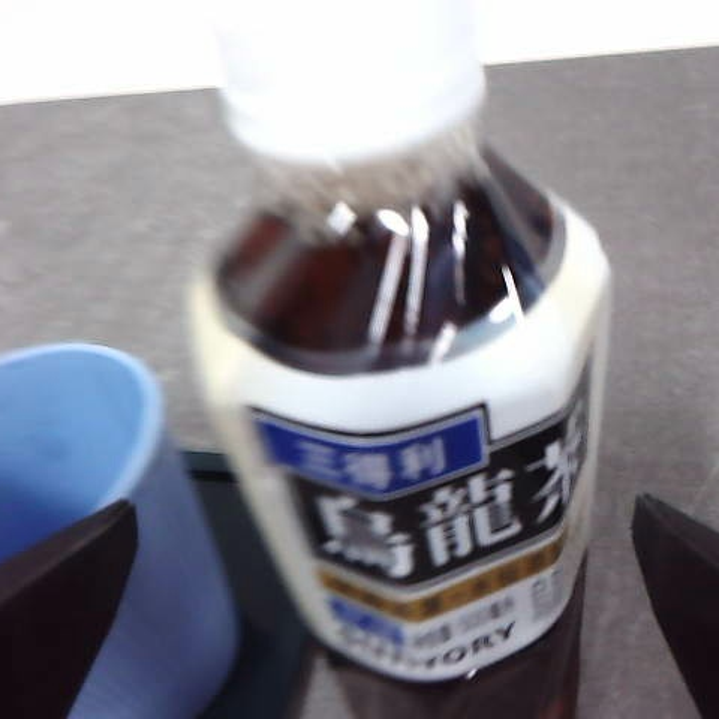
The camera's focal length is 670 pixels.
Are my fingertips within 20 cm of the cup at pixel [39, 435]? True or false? True.
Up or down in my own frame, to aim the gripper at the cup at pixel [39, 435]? Down.
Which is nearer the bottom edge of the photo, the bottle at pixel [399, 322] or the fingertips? The fingertips.
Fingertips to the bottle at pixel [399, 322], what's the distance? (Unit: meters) 0.055 m.
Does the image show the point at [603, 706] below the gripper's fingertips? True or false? True.
